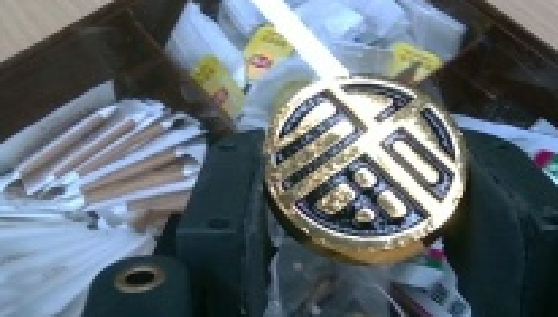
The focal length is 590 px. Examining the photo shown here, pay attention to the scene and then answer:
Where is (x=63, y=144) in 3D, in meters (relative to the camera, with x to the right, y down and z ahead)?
(-0.098, -0.006, 0.274)

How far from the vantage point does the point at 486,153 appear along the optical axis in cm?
8.7

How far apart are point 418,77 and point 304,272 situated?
0.345 feet

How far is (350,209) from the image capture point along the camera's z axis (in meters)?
0.085

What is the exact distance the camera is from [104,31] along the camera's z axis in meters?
0.287

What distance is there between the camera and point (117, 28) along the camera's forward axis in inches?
11.41

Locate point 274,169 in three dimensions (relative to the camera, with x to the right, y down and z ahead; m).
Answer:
(0.000, 0.002, 0.090)

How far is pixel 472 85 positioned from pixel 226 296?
248 mm

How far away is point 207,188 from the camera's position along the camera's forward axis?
8.2 cm

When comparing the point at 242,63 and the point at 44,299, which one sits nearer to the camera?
the point at 44,299

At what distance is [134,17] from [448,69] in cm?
15.3

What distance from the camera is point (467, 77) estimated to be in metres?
0.285

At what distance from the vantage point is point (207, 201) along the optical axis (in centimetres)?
7.8

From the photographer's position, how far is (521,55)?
260 mm

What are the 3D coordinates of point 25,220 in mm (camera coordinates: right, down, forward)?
(-101, 25, 242)

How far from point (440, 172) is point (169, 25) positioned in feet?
0.786

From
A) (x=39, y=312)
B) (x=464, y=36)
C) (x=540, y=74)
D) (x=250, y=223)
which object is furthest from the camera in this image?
(x=464, y=36)

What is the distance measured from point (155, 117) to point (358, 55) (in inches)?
3.94

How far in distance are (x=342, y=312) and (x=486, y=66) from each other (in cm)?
14.6

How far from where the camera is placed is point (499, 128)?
26.1cm

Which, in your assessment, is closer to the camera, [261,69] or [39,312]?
[39,312]

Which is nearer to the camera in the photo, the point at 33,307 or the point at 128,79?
the point at 33,307

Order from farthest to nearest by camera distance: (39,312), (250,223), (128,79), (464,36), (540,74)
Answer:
(128,79)
(464,36)
(540,74)
(39,312)
(250,223)
